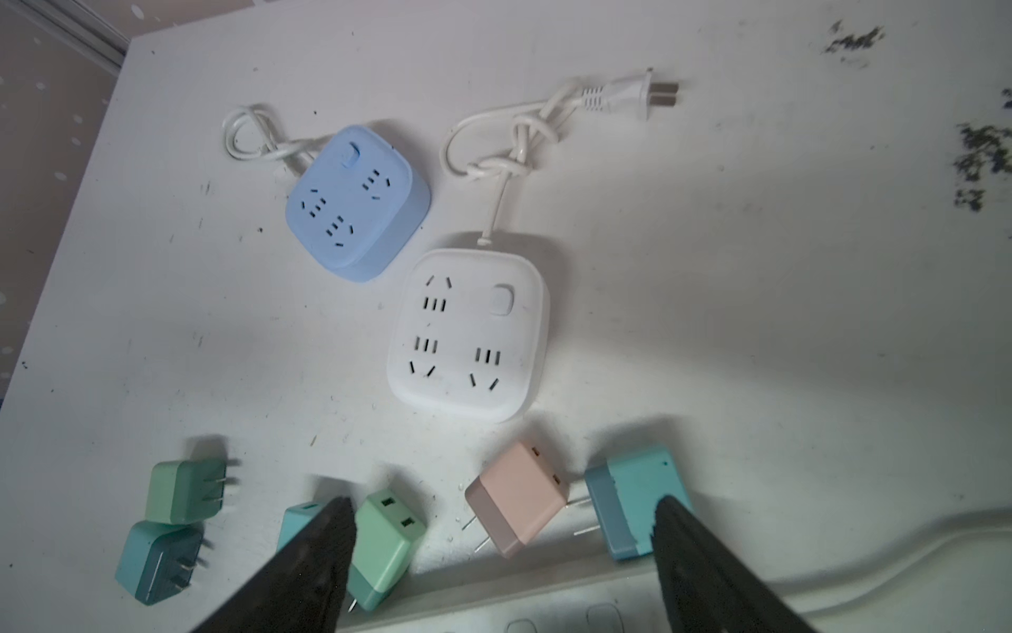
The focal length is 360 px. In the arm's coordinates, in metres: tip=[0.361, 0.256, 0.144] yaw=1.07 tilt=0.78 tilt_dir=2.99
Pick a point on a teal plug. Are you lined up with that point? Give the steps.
Teal plug: pixel (630, 499)
Going straight down, the gripper lands at: (571, 456)
Error right in the image ≈ 0.032 m
Error up in the image ≈ -0.015 m
Image right, in the arm's axes = (cos(yaw), sin(yaw)) = (cos(1.07), sin(1.07)) = (0.480, 0.877)
Image up, in the arm's axes = (-sin(yaw), cos(yaw)) = (-0.877, 0.480)
Move = error right × image right + error up × image up = 0.032 × (0.480, 0.877) + (-0.015) × (-0.877, 0.480) = (0.029, 0.021) m
Target = tip + move = (0.361, 0.256) + (0.029, 0.021) = (0.390, 0.277) m
Length of the move = √(0.029² + 0.021²) = 0.036 m
Lined up (within 0.02 m)? 0.036 ≥ 0.02, so no
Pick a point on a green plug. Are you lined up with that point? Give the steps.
Green plug: pixel (386, 539)
Going straight down, the gripper lands at: (571, 456)
Error right in the image ≈ -0.107 m
Error up in the image ≈ -0.044 m
Image right, in the arm's axes = (cos(yaw), sin(yaw)) = (cos(1.07), sin(1.07)) = (0.480, 0.877)
Image up, in the arm's axes = (-sin(yaw), cos(yaw)) = (-0.877, 0.480)
Move = error right × image right + error up × image up = -0.107 × (0.480, 0.877) + (-0.044) × (-0.877, 0.480) = (-0.013, -0.115) m
Target = tip + move = (0.361, 0.256) + (-0.013, -0.115) = (0.348, 0.141) m
Length of the move = √((-0.013)² + (-0.115)²) = 0.116 m
Lined up (within 0.02 m)? 0.116 ≥ 0.02, so no
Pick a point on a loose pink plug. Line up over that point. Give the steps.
Loose pink plug: pixel (517, 504)
Going straight down, the gripper lands at: (571, 456)
Error right in the image ≈ -0.026 m
Error up in the image ≈ -0.021 m
Image right, in the arm's axes = (cos(yaw), sin(yaw)) = (cos(1.07), sin(1.07)) = (0.480, 0.877)
Image up, in the arm's axes = (-sin(yaw), cos(yaw)) = (-0.877, 0.480)
Move = error right × image right + error up × image up = -0.026 × (0.480, 0.877) + (-0.021) × (-0.877, 0.480) = (0.006, -0.033) m
Target = tip + move = (0.361, 0.256) + (0.006, -0.033) = (0.367, 0.223) m
Length of the move = √(0.006² + (-0.033)²) = 0.034 m
Lined up to begin with (within 0.02 m)? 0.034 ≥ 0.02, so no
